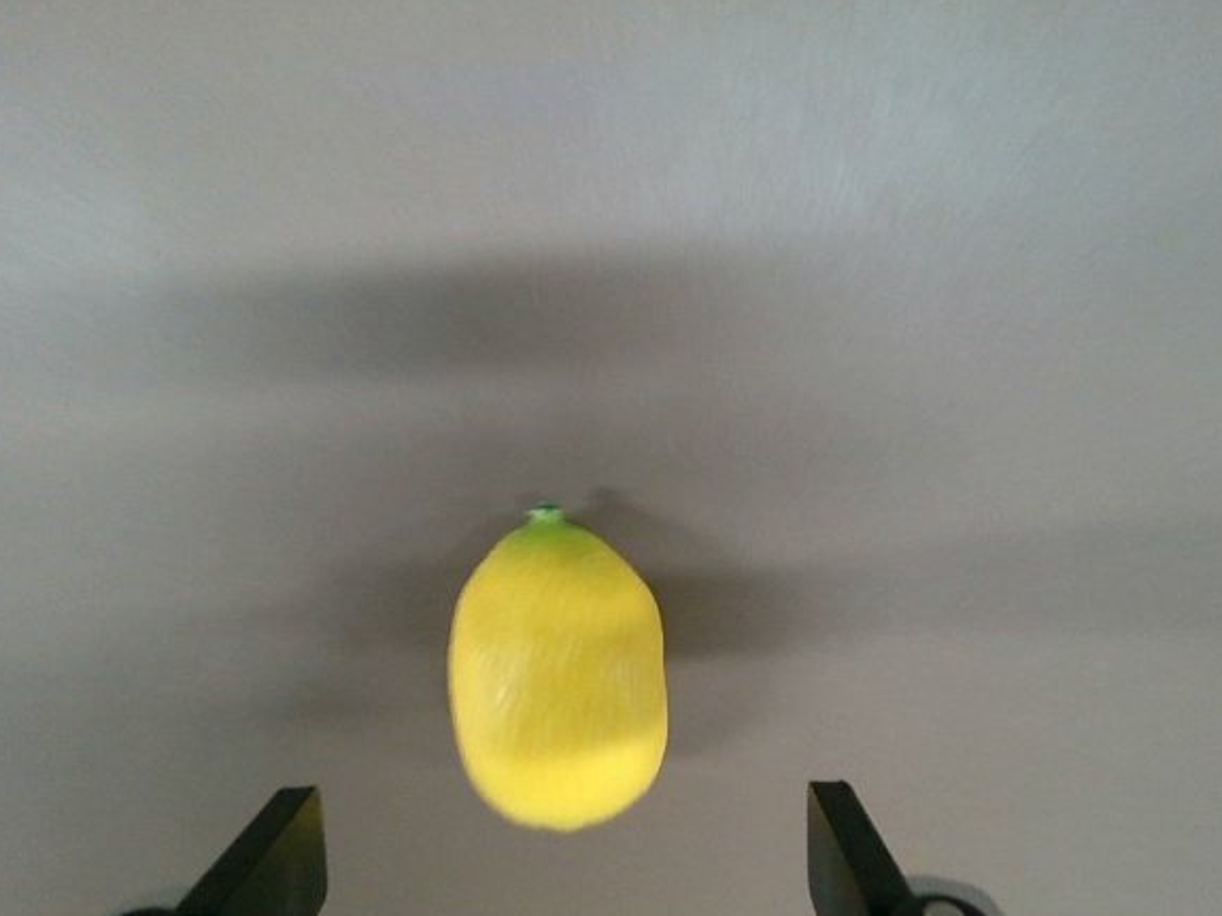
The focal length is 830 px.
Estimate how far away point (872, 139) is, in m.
0.22
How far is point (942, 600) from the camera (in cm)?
25.8
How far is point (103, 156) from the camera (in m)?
0.23
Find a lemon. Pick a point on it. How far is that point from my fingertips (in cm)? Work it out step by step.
Where the fingertips would meet: at (567, 793), depth: about 16.4 cm
Lemon: at (559, 674), depth: about 21.2 cm
Forward = object depth - fingertip depth = 21.2 - 16.4 = 4.8 cm
Right of the fingertips: about -0.5 cm
Down from the fingertips: about -1.3 cm
Straight-line distance = sqrt(forward^2 + right^2 + down^2) = sqrt(4.8^2 + (-0.5)^2 + (-1.3)^2) = 5.0 cm
